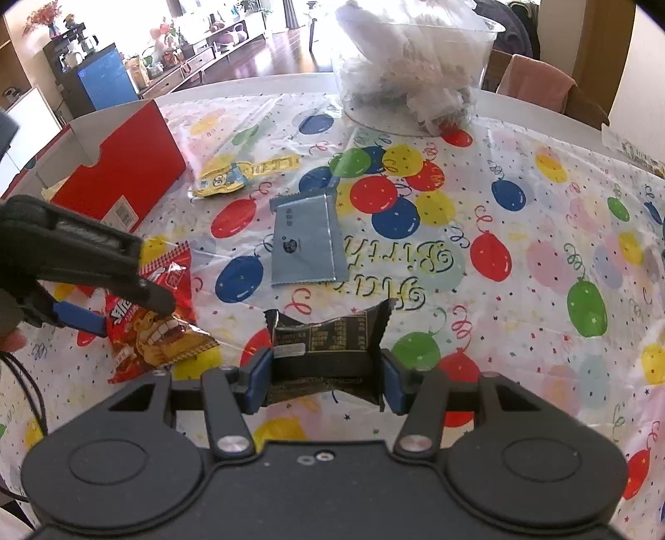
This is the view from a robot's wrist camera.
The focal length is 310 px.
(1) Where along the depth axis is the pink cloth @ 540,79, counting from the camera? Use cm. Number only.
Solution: 43.0
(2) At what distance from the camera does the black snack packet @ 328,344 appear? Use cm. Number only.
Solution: 13.0
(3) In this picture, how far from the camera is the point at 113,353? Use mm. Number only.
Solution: 193
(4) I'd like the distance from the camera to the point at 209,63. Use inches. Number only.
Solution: 96.3
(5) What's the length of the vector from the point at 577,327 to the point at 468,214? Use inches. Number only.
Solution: 5.5
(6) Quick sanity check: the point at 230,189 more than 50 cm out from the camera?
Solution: No
